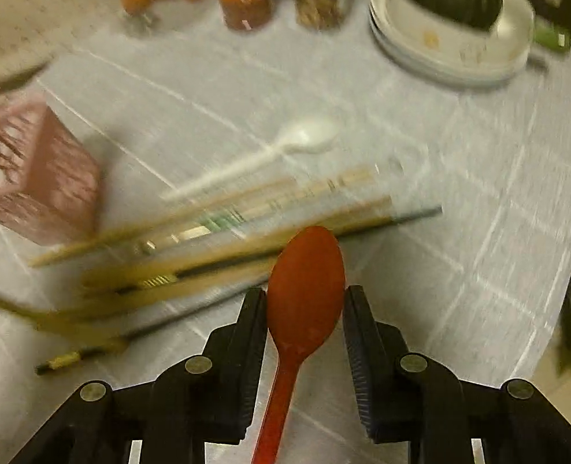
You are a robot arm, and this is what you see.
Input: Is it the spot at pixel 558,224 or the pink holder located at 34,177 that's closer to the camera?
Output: The pink holder located at 34,177.
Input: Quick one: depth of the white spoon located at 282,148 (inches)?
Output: The camera is 11.0 in from the white spoon located at 282,148.
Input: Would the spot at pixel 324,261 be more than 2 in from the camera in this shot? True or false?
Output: true
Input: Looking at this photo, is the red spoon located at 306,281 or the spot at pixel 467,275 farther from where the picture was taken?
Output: The spot at pixel 467,275 is more distant.
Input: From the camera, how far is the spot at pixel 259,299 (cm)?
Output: I'd estimate 11.6 cm.
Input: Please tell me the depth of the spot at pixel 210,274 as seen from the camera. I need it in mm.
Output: Approximately 247 mm.
